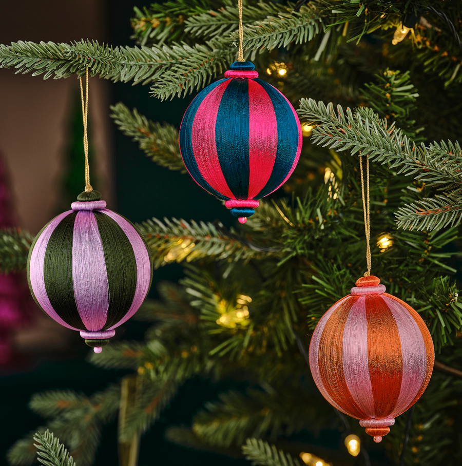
[request] Tell me the width of the christmas ornament near column 371, row 351 in the real world.
Options: 7.5 cm | 4.8 cm | 3.1 cm | 11.8 cm
[reply] 7.5 cm
[request] How about the pink and teal striped bauble near column 239, row 138, does it exceed 6 cm across?
Options: Yes | No
[reply] Yes
[request] the green and purple striped bauble near column 90, row 269 broader than 18 cm
Options: Yes | No
[reply] No
[request] How much does the christmas ornament near column 371, row 351 measure along its longest side?
Options: 16.7 cm | 5.0 cm | 30.6 cm | 9.1 cm
[reply] 16.7 cm
[request] how long the ornament hanging loop near column 85, row 134 in real life
Options: 24.5 cm | 4.9 cm | 14.3 cm | 8.4 cm
[reply] 8.4 cm
[request] Estimate depth: the christmas ornament near column 371, row 351.
Options: 29.4 cm | 46.1 cm
[reply] 46.1 cm
[request] If I'm looking through this camera, how far away is the green and purple striped bauble near column 90, row 269?
Options: 26.2 cm | 49.0 cm
[reply] 49.0 cm
